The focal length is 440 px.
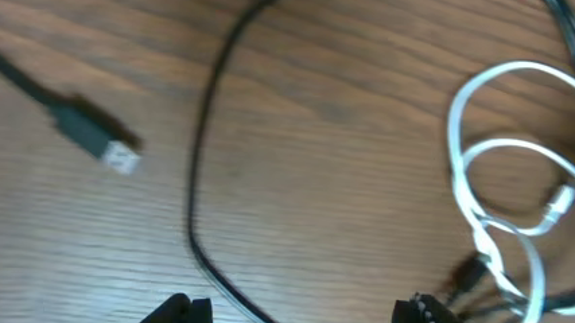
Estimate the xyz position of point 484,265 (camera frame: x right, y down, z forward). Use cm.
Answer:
(11.8, 6.3, 25.6)

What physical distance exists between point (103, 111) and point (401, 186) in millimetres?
159

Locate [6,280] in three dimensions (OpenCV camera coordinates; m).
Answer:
(-0.129, 0.055, 0.204)

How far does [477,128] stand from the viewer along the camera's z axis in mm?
251

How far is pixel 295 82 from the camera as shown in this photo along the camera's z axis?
22.7cm

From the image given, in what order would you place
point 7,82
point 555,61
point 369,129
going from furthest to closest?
point 555,61
point 369,129
point 7,82

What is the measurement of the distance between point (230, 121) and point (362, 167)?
0.246ft

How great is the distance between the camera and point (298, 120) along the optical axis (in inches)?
9.00

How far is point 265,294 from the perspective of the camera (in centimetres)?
23.1

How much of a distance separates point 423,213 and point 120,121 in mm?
168

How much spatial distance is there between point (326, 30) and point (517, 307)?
0.205 meters

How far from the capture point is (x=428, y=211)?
24.8 cm

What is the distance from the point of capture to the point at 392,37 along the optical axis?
237 mm

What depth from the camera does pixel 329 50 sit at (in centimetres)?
23.0

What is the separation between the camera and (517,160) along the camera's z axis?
0.258 m

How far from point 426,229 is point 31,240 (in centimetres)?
20.3

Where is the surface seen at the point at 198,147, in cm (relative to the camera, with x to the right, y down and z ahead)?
(-4.4, -0.7, 21.9)

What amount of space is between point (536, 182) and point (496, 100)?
5.8 cm

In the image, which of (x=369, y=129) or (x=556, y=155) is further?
(x=556, y=155)

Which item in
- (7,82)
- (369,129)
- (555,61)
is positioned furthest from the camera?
(555,61)

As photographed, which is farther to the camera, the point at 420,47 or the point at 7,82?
the point at 420,47

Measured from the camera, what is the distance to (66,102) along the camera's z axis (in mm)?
205

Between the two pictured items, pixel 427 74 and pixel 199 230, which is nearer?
pixel 199 230
